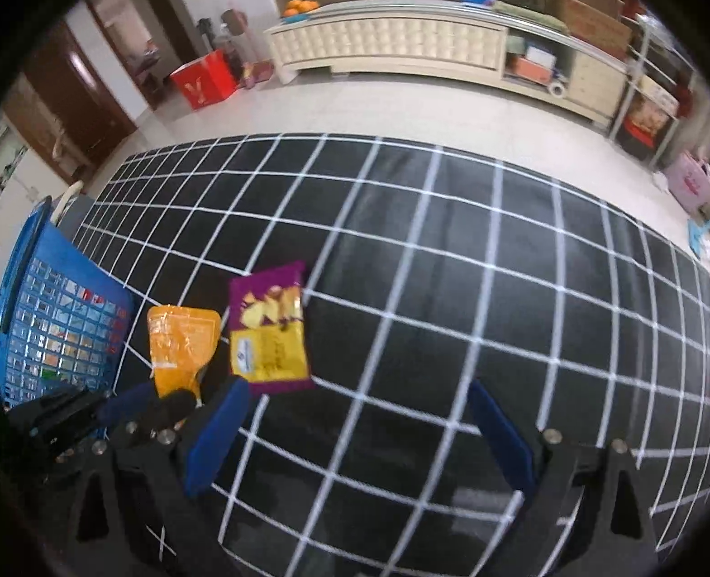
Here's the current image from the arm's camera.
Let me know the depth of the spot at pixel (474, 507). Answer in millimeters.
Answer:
96 millimeters
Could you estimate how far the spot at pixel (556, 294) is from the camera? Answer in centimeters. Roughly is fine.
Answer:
13 centimeters
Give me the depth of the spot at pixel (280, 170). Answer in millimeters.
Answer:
205 millimeters
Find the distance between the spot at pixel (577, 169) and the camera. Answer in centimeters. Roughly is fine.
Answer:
67 centimeters
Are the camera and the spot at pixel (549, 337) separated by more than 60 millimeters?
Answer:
yes
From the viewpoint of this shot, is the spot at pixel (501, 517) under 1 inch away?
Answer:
no
